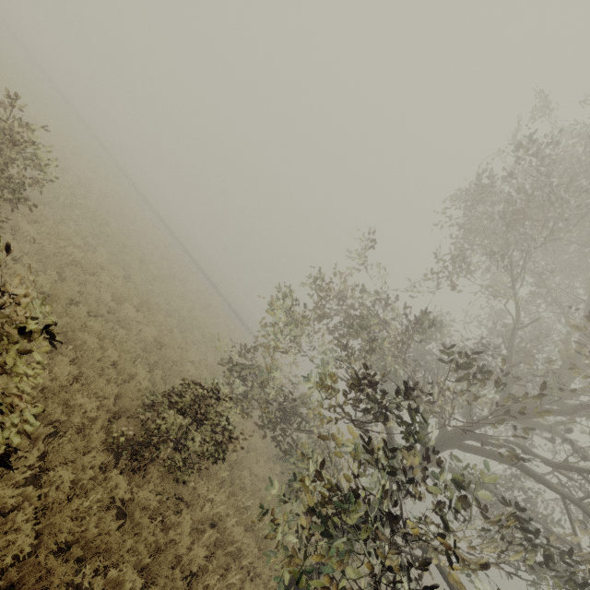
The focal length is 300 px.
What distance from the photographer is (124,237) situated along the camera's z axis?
58.4 ft

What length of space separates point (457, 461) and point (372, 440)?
1351 mm

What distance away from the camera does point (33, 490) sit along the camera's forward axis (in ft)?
15.5

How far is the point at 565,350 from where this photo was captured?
25.0ft

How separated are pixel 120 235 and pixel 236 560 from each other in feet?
55.0

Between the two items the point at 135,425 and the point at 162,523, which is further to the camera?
the point at 135,425

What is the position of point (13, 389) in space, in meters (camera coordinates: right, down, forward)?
(-3.05, 1.02, 3.19)

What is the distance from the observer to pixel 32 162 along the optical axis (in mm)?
7113

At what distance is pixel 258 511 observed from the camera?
31.8ft

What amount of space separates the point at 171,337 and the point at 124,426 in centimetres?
741

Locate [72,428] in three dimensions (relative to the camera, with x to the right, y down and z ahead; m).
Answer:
(-4.70, 2.81, 6.23)

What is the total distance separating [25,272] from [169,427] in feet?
17.9

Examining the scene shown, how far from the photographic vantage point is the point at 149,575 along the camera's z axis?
564 cm

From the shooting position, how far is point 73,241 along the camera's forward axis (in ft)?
38.1

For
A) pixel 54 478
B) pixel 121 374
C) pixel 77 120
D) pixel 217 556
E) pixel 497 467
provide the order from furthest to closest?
pixel 77 120, pixel 121 374, pixel 217 556, pixel 54 478, pixel 497 467

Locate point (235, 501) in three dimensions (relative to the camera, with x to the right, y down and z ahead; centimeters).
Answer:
(-174, 607, 866)

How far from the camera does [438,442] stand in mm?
9078

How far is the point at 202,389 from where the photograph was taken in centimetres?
734

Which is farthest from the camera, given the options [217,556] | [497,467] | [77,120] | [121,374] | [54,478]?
[77,120]

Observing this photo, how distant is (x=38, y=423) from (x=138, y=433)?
435 cm

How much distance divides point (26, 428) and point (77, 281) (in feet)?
27.1

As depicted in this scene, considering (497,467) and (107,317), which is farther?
(107,317)

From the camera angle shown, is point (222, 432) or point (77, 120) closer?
point (222, 432)
